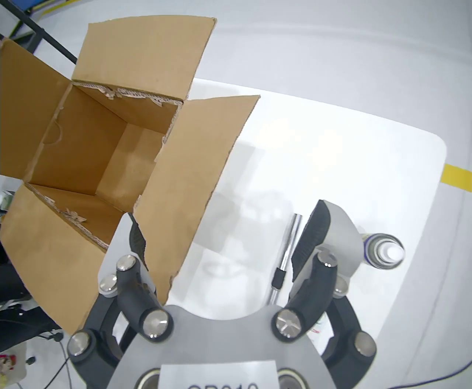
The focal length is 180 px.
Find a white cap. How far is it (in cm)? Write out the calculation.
Location: (392, 253)
Endpoints: (378, 252), (404, 252)
Size in pixels = 404 − 378 = 26 px
Physical size ≈ 2.7 cm
Depth = focal length × physical size ÷ size in pixels = 180 × 2.7 ÷ 26 = 18.7 cm
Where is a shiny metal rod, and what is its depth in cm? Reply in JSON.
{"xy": [292, 228], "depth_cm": 31.9}
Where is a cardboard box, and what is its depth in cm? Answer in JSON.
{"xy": [92, 142], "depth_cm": 42.7}
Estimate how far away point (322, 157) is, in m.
0.337
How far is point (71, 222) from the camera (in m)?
0.272
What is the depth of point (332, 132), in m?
0.340
